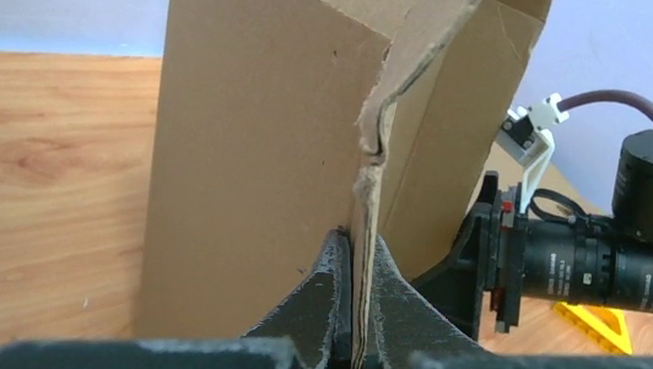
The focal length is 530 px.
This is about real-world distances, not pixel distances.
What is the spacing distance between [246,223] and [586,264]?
0.230m

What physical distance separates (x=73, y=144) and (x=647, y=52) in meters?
0.744

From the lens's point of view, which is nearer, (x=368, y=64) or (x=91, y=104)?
(x=368, y=64)

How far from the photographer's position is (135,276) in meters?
0.404

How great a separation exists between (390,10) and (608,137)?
2.522 ft

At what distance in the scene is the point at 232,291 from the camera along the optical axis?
23.8 centimetres

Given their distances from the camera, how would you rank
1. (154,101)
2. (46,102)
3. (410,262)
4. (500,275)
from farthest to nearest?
(154,101), (46,102), (410,262), (500,275)

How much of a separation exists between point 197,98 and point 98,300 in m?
0.213

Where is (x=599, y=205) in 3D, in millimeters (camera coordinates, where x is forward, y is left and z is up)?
(806, -431, -33)

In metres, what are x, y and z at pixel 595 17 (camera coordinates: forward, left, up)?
(0.774, -0.410, 0.254)

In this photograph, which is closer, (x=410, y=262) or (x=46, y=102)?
(x=410, y=262)

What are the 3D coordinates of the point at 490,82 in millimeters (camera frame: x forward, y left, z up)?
(332, -105, 65)

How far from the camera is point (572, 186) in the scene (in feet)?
2.682

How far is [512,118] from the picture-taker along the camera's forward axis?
341mm

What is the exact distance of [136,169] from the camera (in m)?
0.483

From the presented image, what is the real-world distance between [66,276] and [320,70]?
300 millimetres

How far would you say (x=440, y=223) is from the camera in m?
0.368

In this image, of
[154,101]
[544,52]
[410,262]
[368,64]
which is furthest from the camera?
[544,52]

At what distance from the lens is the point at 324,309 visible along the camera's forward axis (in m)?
0.091

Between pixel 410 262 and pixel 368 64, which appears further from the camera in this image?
pixel 410 262

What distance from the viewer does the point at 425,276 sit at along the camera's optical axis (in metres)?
0.344

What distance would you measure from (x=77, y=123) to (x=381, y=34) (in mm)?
429

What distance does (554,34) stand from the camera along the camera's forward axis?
82.6cm
